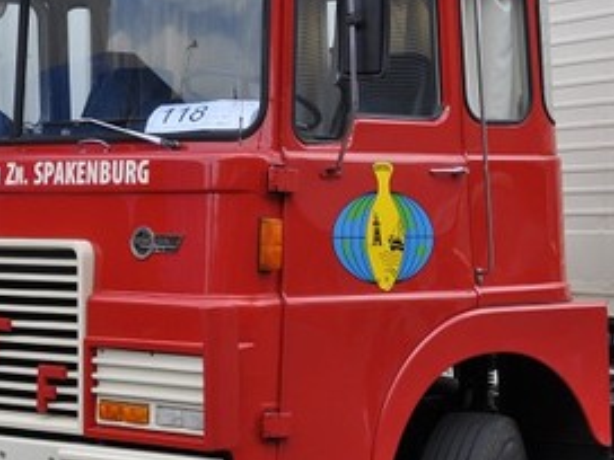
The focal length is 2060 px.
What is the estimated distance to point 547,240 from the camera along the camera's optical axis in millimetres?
8095

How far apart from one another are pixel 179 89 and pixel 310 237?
2.27 ft

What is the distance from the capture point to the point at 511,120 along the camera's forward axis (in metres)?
7.98

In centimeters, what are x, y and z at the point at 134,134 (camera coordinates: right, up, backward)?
(-59, 33, -713)

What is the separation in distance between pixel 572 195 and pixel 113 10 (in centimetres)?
312

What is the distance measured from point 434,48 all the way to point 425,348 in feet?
3.76

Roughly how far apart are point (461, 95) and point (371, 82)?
1.60ft

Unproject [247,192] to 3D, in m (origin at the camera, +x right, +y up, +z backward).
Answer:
(-0.20, 0.12, -6.85)

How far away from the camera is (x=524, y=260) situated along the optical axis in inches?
313

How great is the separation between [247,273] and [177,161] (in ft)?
1.46

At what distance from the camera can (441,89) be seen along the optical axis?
7704 millimetres

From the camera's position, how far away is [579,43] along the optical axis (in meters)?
9.78

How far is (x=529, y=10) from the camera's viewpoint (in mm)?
8120

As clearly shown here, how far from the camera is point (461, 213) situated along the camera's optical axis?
7697 mm

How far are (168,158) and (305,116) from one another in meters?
0.53

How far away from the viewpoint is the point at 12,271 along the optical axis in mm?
7343

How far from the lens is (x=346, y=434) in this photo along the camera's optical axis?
7100mm

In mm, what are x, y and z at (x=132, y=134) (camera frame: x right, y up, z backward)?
(-599, 329, -7143)
